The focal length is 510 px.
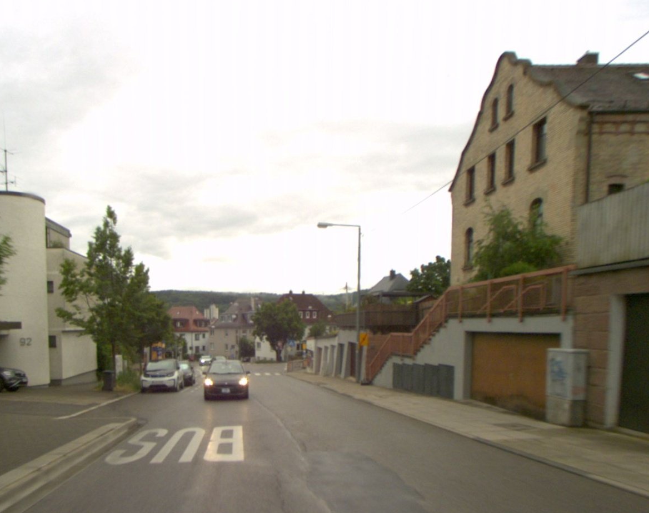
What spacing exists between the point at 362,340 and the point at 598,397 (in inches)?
642

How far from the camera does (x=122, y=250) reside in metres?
23.0

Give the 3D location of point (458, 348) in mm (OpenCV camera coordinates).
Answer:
(3953, 2884, 16150)

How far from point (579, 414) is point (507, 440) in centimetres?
157

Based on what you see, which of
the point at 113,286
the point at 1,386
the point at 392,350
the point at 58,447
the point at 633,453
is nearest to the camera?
the point at 58,447

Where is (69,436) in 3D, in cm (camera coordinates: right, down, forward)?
(-517, 355, 906)

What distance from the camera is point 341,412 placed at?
14688 mm

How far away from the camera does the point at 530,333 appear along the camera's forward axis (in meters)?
12.4

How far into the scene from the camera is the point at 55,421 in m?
11.9

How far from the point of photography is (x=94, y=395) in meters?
19.2

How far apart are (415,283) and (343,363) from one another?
1747 inches

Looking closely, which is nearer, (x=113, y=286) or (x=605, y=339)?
(x=605, y=339)

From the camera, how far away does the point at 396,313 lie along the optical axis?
28527 millimetres

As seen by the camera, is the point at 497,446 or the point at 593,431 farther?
the point at 593,431

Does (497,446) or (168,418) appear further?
(168,418)

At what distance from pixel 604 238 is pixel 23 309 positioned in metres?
21.4

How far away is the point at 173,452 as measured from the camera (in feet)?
27.3

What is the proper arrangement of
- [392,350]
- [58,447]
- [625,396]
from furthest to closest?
1. [392,350]
2. [625,396]
3. [58,447]

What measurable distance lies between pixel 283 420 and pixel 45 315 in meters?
15.3

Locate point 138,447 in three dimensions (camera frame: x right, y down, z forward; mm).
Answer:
(-3604, 3612, 8835)

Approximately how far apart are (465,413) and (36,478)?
11.0m

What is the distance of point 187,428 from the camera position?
11293 mm

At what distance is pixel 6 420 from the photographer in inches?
454
